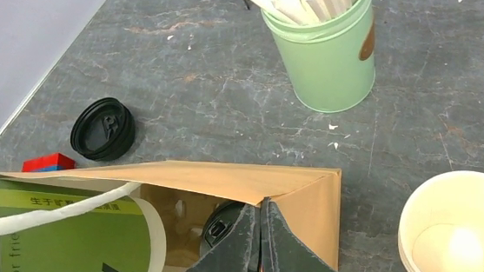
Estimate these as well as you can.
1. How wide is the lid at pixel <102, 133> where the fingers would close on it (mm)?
91 mm
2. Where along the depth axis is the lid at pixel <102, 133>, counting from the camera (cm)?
53.8 cm
